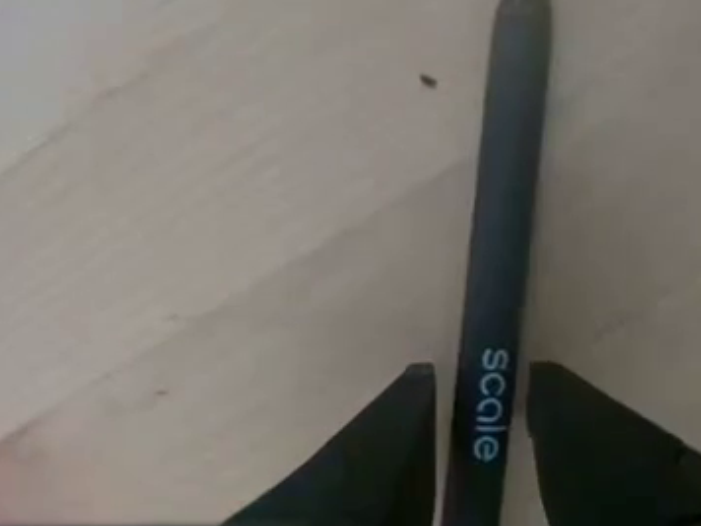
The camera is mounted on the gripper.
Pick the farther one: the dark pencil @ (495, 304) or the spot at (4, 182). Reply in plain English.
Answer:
Looks like the spot at (4, 182).
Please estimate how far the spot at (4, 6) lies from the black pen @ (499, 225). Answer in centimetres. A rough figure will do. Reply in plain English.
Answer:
About 11 centimeters.
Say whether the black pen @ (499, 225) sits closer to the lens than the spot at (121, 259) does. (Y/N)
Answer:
Y
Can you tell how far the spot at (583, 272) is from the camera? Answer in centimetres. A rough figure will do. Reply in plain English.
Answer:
10 centimeters or so.
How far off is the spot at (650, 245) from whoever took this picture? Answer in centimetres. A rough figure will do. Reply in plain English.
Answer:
About 9 centimeters from the camera.
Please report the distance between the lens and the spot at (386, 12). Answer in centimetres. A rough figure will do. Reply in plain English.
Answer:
11 centimeters or so.
